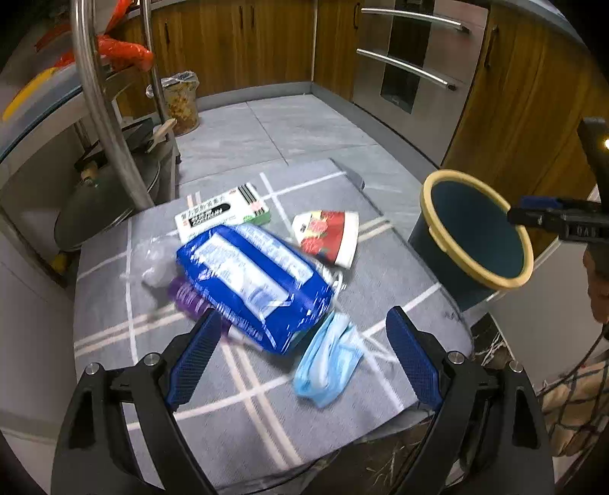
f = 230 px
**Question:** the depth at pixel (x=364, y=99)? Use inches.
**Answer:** 34.9 in

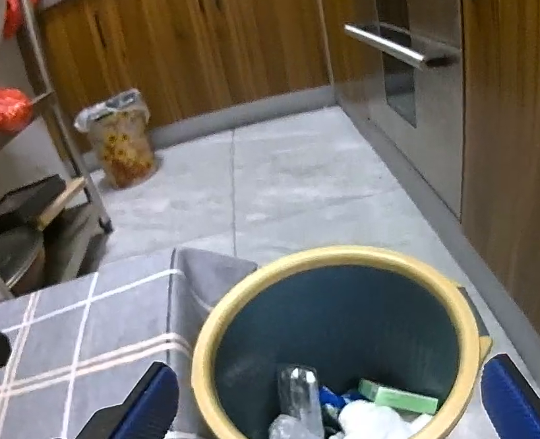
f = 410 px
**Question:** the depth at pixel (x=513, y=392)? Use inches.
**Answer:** 3.3 in

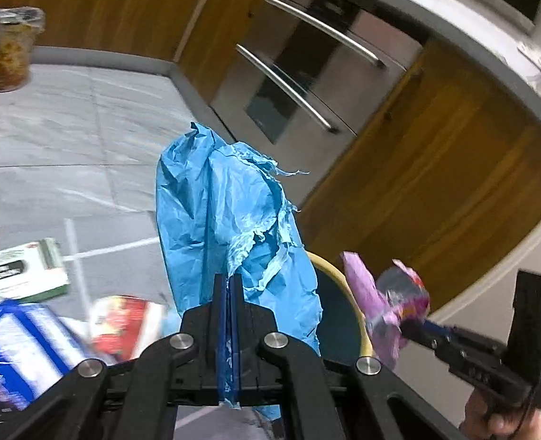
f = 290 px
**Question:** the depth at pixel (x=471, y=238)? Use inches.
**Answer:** 19.6 in

